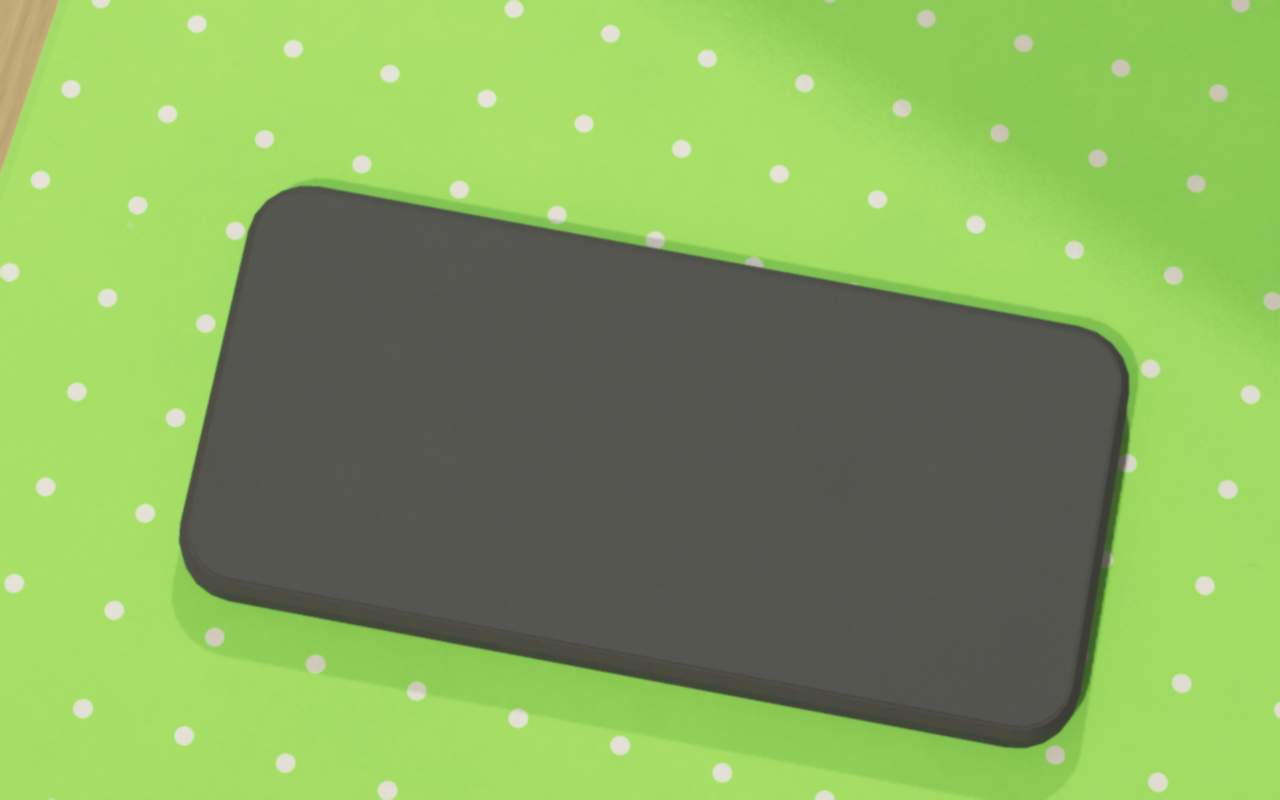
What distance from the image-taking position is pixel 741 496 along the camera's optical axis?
0.693m

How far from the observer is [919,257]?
715mm

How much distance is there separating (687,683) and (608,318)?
0.198ft

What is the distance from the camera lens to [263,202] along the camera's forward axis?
716 millimetres

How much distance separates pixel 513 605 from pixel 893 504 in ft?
0.204

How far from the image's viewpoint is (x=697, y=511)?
692 millimetres

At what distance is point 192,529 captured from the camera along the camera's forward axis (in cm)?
69.0

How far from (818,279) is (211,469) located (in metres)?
0.102

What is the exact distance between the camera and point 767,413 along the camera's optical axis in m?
0.697

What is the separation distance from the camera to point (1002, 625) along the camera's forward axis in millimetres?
687

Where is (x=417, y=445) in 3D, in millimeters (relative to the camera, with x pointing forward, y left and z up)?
(695, 35, -7)

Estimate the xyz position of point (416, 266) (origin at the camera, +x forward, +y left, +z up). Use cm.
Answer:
(70.4, 3.6, 2.1)

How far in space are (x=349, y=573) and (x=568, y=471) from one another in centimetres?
3.8

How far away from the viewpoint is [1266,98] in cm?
72.4
